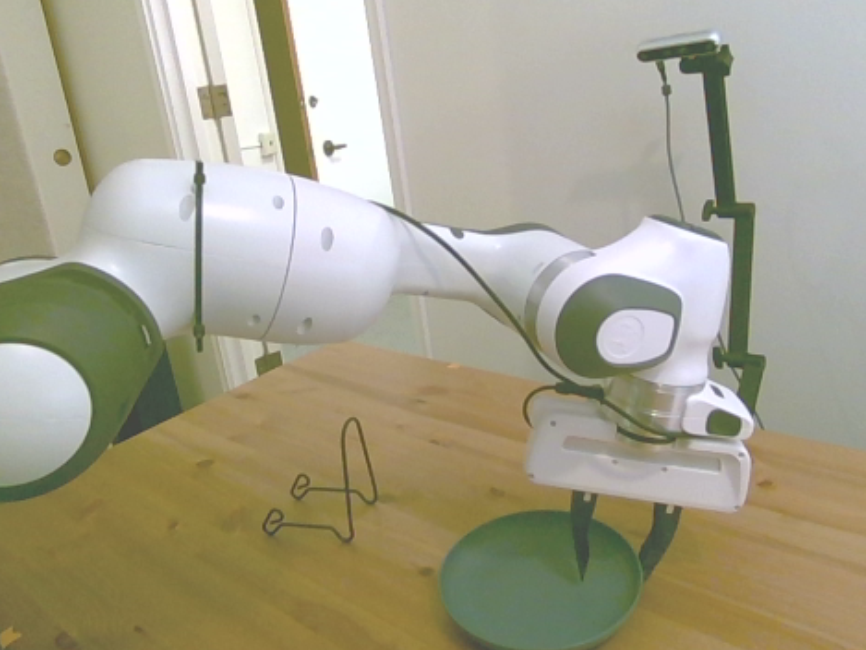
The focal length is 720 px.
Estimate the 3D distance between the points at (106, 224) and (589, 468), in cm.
44.8
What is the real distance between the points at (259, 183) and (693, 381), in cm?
38.2
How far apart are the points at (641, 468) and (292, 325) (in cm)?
36.3
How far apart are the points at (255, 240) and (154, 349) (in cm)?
8.1
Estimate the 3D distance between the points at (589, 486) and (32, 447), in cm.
46.3
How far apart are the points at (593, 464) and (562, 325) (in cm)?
17.6
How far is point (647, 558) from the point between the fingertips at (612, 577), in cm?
3.8
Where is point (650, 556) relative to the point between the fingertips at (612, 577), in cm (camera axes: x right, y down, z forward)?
3.3, -2.5, -1.4
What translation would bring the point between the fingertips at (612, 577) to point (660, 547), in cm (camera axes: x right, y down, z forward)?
3.9, -3.8, -2.4
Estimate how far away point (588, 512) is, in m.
0.659
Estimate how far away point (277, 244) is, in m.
0.421
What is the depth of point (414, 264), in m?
0.579
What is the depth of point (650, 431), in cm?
60.1
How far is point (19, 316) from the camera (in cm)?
33.2
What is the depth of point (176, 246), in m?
0.401
